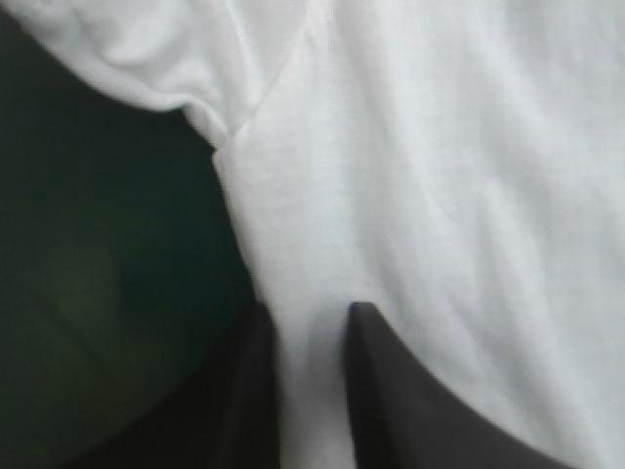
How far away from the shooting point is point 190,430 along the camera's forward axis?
0.067 metres

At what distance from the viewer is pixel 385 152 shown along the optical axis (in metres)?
0.120

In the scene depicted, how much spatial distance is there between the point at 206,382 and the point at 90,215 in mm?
56

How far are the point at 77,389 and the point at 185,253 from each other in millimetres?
45

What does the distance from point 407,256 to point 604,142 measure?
0.058 metres

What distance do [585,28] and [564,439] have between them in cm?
10.4

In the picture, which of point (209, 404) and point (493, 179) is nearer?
point (209, 404)

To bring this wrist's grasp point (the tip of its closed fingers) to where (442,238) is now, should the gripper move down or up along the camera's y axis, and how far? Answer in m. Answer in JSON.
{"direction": "up", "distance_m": 0.024}

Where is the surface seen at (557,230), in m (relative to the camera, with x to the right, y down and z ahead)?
(0.064, 0.005, 0.125)

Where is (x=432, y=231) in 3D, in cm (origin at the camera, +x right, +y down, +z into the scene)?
(3.1, 0.5, 12.1)

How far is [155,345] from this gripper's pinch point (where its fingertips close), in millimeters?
39

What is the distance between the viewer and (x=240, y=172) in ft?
0.374

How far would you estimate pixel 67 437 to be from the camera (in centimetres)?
12.5

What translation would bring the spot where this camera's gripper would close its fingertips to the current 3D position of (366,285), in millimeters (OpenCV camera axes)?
(13, -13, 2)

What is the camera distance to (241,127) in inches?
4.53

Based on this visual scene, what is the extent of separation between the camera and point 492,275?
0.405 feet

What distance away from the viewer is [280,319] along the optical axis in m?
0.118

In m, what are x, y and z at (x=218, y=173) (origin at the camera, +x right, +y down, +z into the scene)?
(-0.021, -0.009, 0.115)

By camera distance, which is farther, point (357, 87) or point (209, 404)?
point (357, 87)

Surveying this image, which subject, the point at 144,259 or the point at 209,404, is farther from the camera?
the point at 144,259

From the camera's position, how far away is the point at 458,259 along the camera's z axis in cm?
12.3

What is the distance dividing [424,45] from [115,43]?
0.073 metres

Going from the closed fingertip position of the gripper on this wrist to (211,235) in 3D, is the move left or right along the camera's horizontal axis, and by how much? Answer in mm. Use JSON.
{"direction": "left", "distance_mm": 25}

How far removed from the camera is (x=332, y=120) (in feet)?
0.394

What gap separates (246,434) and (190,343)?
0.045 m
